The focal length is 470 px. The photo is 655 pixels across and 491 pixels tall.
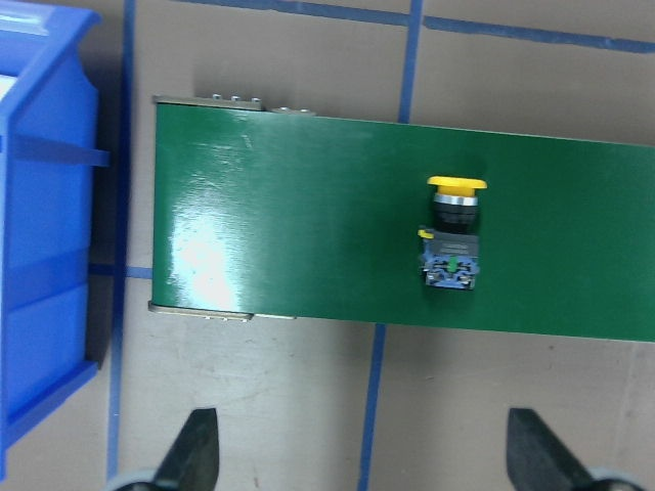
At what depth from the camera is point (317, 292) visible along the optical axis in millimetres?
361

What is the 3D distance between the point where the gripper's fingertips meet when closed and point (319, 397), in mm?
297

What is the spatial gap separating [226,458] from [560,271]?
1.120ft

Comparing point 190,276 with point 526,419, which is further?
point 190,276

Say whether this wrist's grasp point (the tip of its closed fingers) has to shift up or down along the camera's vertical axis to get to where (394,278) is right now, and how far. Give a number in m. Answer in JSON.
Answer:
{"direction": "up", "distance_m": 0.034}

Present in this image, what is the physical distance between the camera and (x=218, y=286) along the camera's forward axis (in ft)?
1.181

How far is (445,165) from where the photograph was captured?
0.350 metres

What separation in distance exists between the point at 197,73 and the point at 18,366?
265 millimetres

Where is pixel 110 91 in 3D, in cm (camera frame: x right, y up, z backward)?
(-18.9, 13.4, -40.7)

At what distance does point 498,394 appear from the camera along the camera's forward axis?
44.6 cm

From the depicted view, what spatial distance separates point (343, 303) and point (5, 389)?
0.763ft

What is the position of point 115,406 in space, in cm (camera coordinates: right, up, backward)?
(-20.1, -14.9, -44.4)

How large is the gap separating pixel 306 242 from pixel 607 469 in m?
0.373

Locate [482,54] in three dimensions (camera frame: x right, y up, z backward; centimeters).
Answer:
(13.0, 16.5, -40.5)

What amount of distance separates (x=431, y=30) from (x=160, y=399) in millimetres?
410

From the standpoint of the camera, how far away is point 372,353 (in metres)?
0.440

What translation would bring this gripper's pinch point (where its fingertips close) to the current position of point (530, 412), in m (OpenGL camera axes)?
(0.046, 0.009, 0.021)

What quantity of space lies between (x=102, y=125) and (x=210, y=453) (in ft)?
1.176

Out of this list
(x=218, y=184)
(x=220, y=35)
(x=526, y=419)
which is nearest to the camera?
(x=526, y=419)

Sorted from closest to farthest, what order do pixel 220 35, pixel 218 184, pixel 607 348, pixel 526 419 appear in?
pixel 526 419 → pixel 218 184 → pixel 220 35 → pixel 607 348

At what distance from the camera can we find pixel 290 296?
361mm

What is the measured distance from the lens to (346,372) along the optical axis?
1.450 ft

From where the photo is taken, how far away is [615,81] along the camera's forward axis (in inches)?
16.11

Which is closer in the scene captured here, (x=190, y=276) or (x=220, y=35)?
(x=190, y=276)

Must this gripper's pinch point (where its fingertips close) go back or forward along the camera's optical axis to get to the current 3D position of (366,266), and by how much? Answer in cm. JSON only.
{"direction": "forward", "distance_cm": 19.9}

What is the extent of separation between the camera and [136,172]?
1.364ft

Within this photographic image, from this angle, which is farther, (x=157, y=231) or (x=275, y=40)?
(x=275, y=40)
